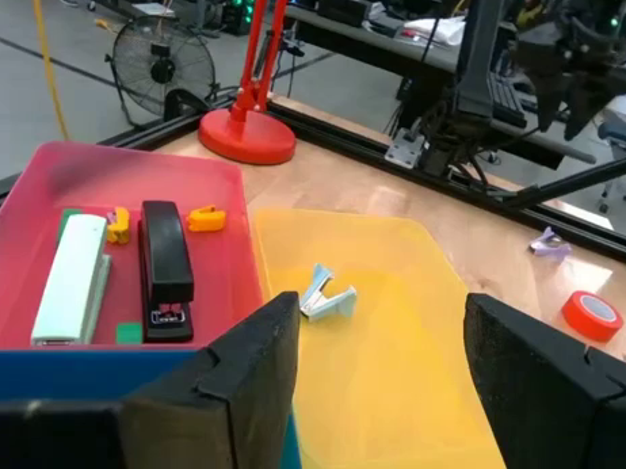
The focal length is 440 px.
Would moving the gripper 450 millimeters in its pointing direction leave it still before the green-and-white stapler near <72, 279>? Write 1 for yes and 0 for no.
0
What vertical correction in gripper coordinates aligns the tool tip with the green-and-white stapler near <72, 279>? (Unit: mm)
Go 83 millimeters down.
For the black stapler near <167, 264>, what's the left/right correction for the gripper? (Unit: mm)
Estimate: 141 millimeters to the left.
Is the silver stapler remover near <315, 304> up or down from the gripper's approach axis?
You'd move down.
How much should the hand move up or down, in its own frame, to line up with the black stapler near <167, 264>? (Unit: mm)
It's 84 millimeters down.
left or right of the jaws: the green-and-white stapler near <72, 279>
I'd say left.
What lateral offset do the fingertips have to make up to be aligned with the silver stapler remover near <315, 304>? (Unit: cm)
Should be 3 centimeters to the left.
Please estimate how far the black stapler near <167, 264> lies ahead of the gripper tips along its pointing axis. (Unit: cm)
Around 21 centimeters forward.
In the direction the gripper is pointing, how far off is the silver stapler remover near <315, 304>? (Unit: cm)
Around 26 centimeters to go.
